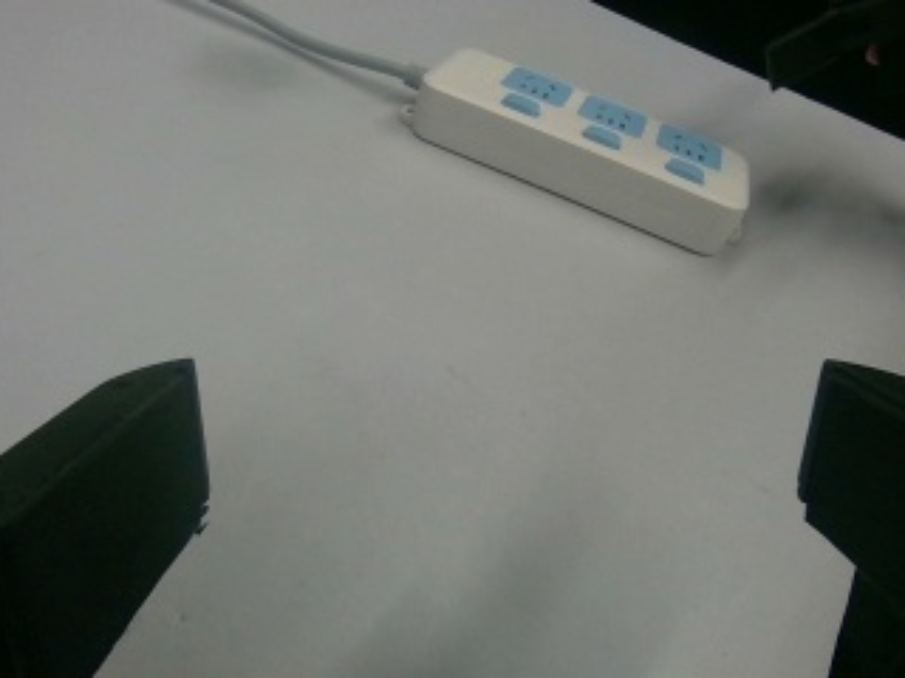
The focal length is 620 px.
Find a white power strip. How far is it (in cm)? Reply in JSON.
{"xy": [578, 145], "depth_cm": 28.6}
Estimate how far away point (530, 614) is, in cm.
15.6
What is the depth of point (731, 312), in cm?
27.0
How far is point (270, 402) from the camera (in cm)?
18.4
